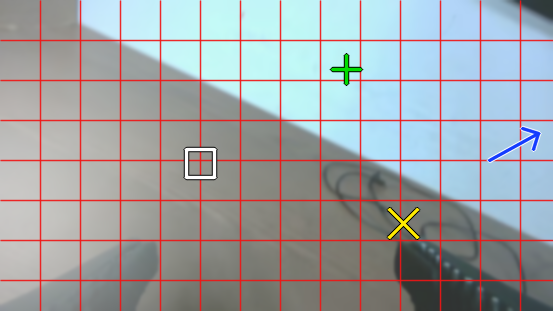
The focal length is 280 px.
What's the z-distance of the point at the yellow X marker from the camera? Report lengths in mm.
503 mm
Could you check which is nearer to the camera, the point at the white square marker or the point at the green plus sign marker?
The point at the white square marker
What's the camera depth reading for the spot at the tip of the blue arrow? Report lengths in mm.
557 mm
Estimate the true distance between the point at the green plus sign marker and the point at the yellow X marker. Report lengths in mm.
317 mm
